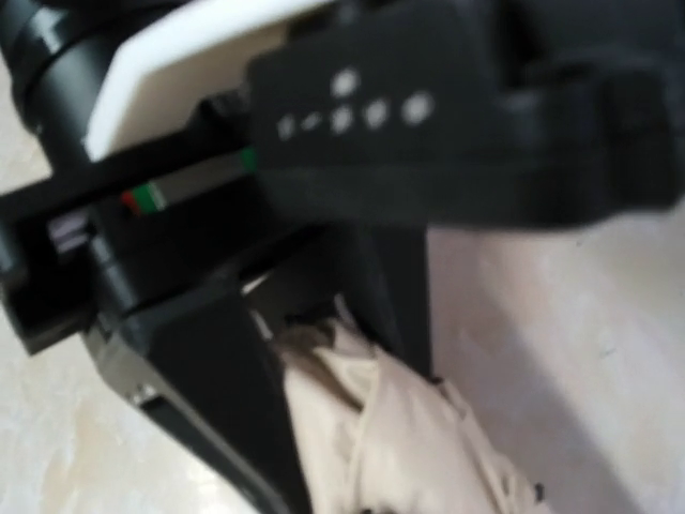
Seen from the camera, which is farther off, the point at x=467, y=300 or the point at x=431, y=410?
1) the point at x=467, y=300 2) the point at x=431, y=410
-> 1) the point at x=467, y=300
Seen from the camera, which is farther off, the point at x=455, y=452 or the point at x=222, y=64?
1) the point at x=455, y=452 2) the point at x=222, y=64
-> 1) the point at x=455, y=452
How far from the camera would you say the point at x=486, y=486 is?
1) 53 mm 2) 103 mm 3) 197 mm 4) 28 mm
-> 2) 103 mm
